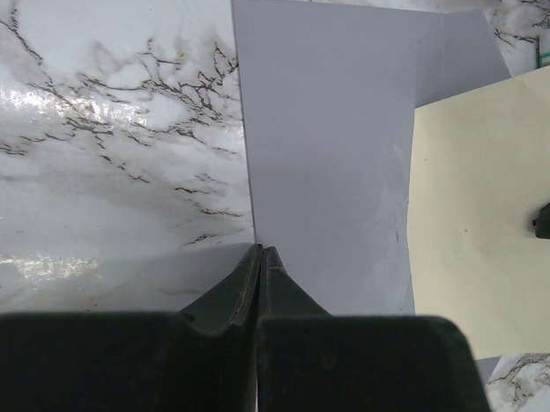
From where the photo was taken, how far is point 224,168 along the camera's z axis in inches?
5.65

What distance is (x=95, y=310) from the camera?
0.131 m

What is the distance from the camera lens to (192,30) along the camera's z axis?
0.435 feet

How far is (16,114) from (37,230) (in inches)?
1.56

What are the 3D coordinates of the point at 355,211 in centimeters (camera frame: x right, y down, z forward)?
(4.0, 0.3, 17.0)

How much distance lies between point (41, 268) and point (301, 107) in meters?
0.120

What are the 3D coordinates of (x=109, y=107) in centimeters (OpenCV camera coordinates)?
(-6.0, -3.6, 12.5)

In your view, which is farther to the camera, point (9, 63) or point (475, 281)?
point (475, 281)

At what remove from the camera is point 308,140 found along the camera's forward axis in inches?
6.14

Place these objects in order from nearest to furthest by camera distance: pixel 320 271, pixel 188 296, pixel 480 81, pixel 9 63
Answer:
1. pixel 9 63
2. pixel 188 296
3. pixel 320 271
4. pixel 480 81

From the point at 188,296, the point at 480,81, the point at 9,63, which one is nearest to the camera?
the point at 9,63

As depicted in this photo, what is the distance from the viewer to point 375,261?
17.8 cm

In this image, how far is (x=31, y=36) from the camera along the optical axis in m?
0.114

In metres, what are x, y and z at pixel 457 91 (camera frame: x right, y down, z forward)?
(0.098, -0.061, 0.185)

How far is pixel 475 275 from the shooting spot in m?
0.181

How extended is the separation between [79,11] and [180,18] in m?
0.034

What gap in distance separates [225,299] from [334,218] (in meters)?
0.090

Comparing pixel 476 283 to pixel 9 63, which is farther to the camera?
pixel 476 283

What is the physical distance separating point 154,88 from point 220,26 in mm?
36

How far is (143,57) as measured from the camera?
0.128 meters

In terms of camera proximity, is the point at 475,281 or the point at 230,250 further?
the point at 475,281

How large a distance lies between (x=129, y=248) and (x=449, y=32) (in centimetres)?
18.8

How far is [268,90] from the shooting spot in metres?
0.146
